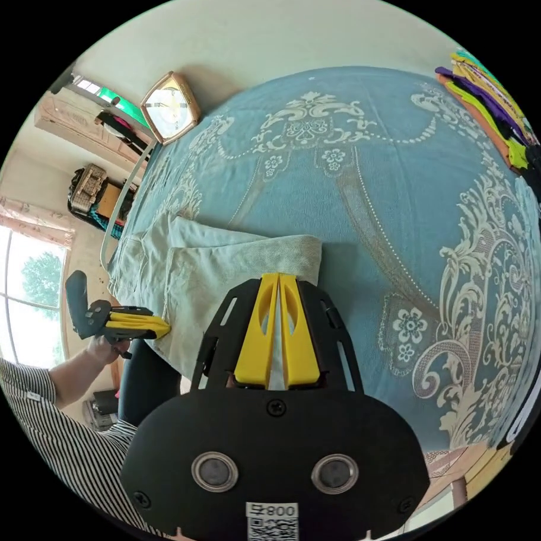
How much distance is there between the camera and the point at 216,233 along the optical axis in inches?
10.52

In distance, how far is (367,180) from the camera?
0.634 feet

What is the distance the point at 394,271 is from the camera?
0.510ft

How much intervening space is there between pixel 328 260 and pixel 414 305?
0.114 metres

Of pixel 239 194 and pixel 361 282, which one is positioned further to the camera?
pixel 239 194

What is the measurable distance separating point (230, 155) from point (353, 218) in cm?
35.0

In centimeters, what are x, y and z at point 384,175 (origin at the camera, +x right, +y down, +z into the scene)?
(16.1, -13.9, 18.3)

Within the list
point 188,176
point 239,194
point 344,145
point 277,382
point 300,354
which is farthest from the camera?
point 188,176

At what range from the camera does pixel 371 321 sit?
155mm

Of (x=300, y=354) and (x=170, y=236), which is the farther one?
(x=170, y=236)

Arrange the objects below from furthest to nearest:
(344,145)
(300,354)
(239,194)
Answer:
(239,194)
(344,145)
(300,354)

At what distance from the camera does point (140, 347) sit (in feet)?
1.063

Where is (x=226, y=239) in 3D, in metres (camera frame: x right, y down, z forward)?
(-0.068, -0.049, 0.253)

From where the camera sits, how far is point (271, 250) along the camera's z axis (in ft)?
0.677

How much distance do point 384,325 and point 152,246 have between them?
0.514m

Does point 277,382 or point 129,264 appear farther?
point 129,264

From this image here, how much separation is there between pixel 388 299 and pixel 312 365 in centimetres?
14.4

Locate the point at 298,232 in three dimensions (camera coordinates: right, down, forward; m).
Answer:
(0.038, -0.053, 0.223)

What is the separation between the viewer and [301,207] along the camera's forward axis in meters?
0.232

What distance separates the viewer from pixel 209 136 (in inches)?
18.58

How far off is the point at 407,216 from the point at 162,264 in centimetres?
47.3

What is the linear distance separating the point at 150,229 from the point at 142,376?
0.381 meters

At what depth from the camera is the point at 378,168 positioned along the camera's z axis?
18.9 cm
